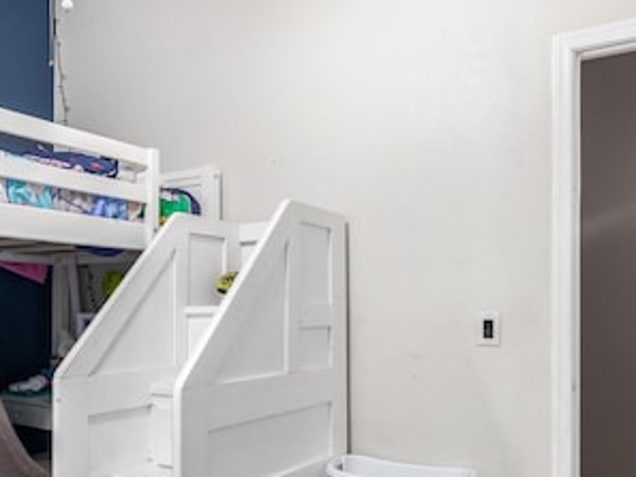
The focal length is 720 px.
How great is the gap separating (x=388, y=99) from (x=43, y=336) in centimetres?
203

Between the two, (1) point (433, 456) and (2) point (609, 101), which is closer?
(1) point (433, 456)

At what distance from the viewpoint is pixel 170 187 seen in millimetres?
3248

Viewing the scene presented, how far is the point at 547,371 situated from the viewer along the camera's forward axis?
2.53 meters

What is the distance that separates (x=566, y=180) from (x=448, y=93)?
0.51 m

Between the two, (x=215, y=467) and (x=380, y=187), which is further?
(x=380, y=187)

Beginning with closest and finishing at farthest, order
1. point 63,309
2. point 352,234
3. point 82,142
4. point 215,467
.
point 215,467 < point 82,142 < point 352,234 < point 63,309

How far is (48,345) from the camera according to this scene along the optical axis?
3.49m

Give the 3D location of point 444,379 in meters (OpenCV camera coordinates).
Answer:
(0.43, 0.51, 2.67)

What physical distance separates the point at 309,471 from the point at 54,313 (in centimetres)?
161

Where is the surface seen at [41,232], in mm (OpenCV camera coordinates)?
(-870, -23, 2156)

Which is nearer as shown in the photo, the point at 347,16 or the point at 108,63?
the point at 347,16

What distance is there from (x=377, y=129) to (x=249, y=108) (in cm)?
62

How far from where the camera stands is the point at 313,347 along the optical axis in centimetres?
263

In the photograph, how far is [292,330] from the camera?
2.47 m

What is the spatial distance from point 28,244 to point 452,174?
1.61m

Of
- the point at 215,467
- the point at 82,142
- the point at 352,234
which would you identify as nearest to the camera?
the point at 215,467

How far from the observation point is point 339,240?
2819mm

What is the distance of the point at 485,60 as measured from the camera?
271cm

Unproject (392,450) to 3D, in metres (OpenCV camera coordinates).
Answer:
(0.27, 0.79, 2.73)

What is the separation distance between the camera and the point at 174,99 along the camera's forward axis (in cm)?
336

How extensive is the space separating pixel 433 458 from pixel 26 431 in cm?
197

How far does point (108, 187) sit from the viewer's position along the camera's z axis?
2.46 meters
